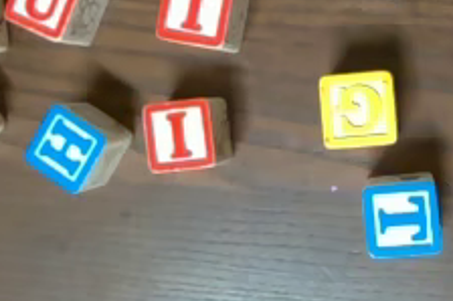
A gripper closing on the yellow-faced cube located at (356, 95) needs an opening of about 30 mm.
The estimated depth of the yellow-faced cube located at (356, 95) from the camera is 270 mm.
